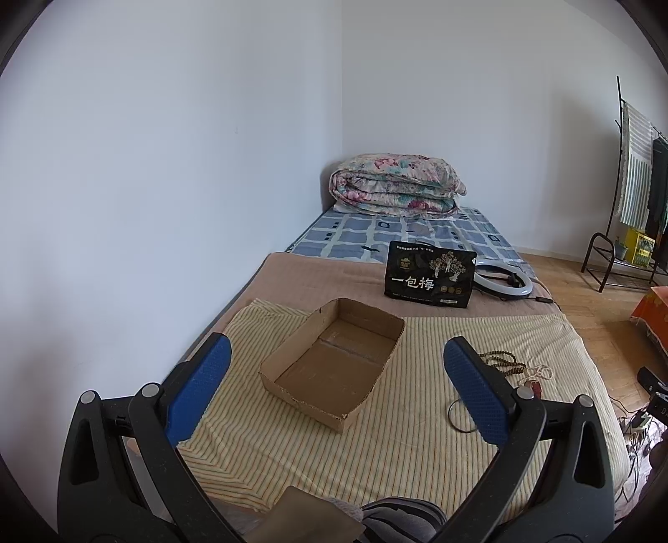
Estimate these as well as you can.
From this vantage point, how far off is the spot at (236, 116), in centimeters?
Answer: 54.9 centimeters
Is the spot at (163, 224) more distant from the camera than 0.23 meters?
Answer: yes
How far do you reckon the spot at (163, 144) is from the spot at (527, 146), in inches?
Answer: 82.0 inches
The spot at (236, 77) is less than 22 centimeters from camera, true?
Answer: no
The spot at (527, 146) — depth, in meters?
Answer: 1.343 meters
